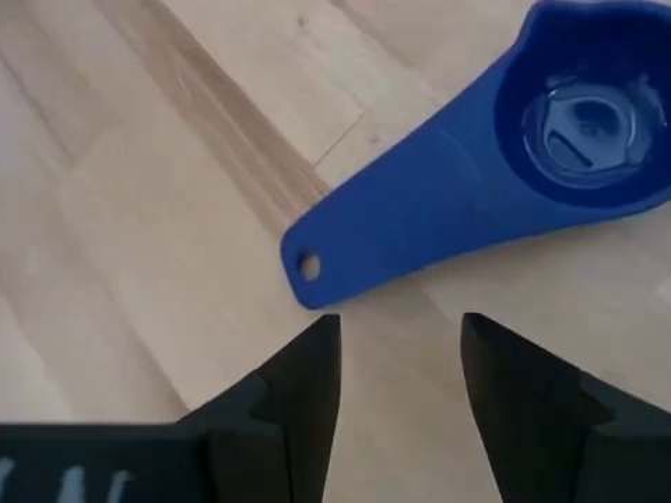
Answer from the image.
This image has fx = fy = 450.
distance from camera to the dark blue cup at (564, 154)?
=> About 11.6 cm.
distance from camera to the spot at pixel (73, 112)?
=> About 20.3 cm.
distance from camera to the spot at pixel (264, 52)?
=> About 17.0 cm.
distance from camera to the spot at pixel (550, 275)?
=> About 12.9 cm.
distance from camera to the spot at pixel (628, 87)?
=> About 10.9 cm.
